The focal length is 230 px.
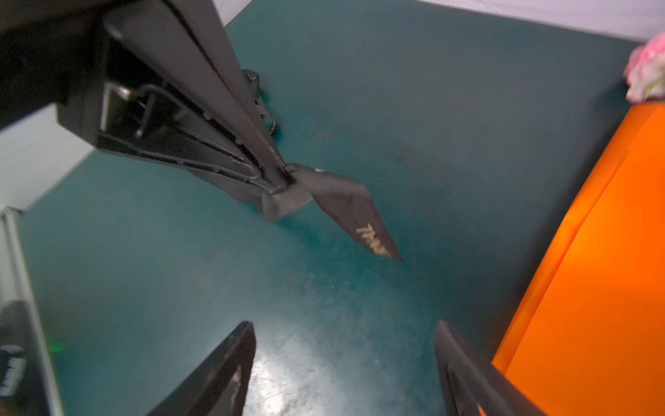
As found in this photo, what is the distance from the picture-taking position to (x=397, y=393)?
0.200 metres

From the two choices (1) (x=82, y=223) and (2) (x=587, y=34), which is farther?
(1) (x=82, y=223)

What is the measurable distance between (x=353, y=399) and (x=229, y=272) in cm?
18.8

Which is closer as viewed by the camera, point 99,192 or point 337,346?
point 337,346

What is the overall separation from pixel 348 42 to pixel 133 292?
493mm

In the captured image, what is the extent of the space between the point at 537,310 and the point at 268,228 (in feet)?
0.911

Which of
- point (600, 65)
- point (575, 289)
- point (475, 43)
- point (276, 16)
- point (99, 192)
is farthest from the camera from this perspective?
point (276, 16)

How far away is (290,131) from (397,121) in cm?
16.1

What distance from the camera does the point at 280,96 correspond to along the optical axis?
0.404m

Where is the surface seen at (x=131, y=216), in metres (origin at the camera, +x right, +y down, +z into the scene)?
(-0.334, 0.021, 0.369)

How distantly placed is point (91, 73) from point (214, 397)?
111 mm

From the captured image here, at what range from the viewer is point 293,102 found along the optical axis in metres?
0.389

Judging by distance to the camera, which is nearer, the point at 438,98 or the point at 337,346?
the point at 337,346

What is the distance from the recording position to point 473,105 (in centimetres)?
30.2

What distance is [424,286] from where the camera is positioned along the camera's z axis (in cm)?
22.9

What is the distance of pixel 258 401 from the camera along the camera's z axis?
8.75 inches

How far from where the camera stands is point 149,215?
14.19 inches

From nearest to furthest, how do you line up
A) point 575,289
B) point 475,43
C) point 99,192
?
1. point 575,289
2. point 475,43
3. point 99,192

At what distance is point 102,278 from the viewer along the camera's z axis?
33.1 centimetres

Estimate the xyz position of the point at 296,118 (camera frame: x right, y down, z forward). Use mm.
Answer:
(-71, -127, 371)

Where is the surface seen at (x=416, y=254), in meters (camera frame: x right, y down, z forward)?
(0.079, 0.050, 0.243)

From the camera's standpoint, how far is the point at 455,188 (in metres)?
0.262

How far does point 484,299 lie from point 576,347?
6.2 centimetres
